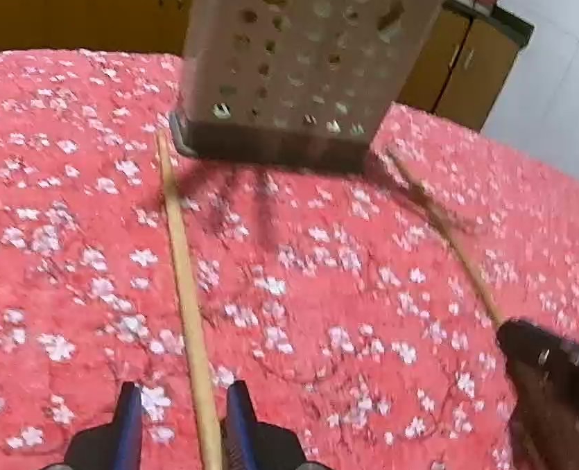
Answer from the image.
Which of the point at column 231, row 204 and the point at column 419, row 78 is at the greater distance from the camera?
I think the point at column 419, row 78.
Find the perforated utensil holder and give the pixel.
column 304, row 46
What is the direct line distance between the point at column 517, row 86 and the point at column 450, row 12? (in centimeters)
Estimated: 53.0 centimetres.
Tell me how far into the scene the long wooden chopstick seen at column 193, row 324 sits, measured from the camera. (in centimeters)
Roughly 15.8 centimetres from the viewpoint.
